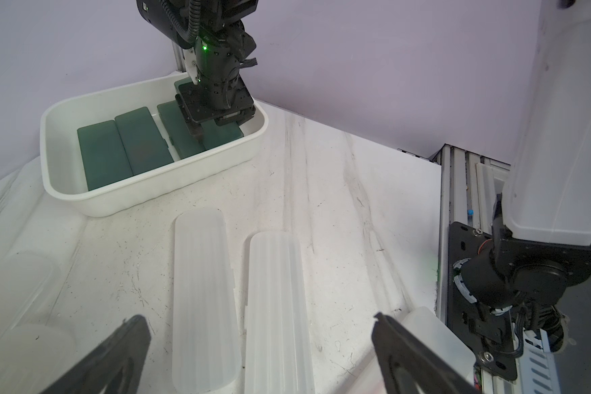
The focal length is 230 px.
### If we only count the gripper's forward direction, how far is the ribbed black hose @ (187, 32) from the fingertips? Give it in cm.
About 25.3 cm along the axis.

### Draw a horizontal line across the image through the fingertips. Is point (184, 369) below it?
Yes.

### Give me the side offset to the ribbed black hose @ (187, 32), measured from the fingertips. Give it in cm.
From here, 8.9 cm to the left.

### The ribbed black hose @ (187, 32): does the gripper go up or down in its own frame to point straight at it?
It's up.

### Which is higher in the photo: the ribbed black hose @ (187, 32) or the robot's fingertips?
In the photo, the ribbed black hose @ (187, 32) appears higher than the robot's fingertips.

